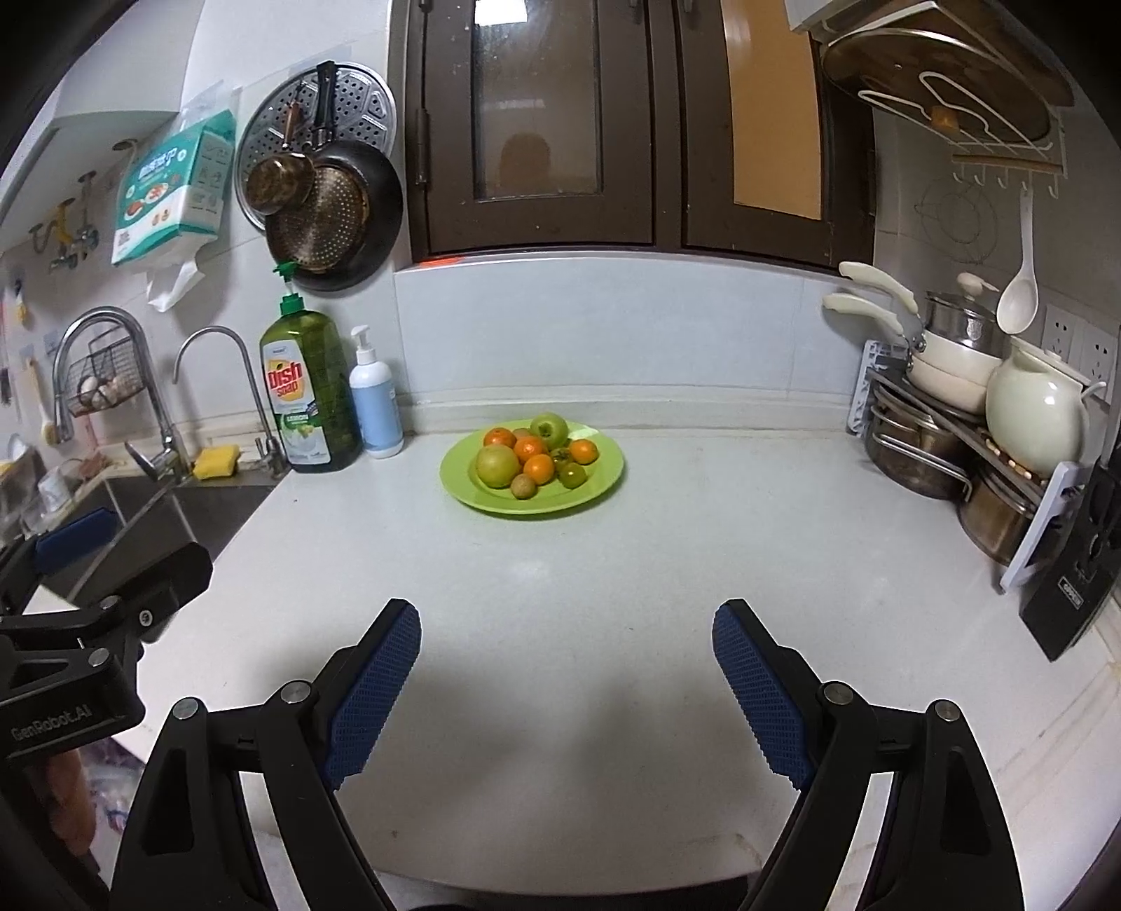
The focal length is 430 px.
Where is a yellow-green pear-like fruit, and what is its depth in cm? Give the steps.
Location: (498, 464)
Edges: (481, 483), (509, 448)
Apparent size = √((509 - 481)² + (483 - 448)²) = 45 px
Physical size ≈ 5.1 cm
Depth = focal length × physical size / apparent size = 430 × 5.1 / 45 = 48.7 cm
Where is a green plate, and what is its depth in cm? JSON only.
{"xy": [603, 484], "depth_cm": 47.9}
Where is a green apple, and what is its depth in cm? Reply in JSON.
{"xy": [548, 429], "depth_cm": 55.5}
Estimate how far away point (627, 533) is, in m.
0.435
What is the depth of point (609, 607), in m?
0.354
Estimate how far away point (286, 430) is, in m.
0.515
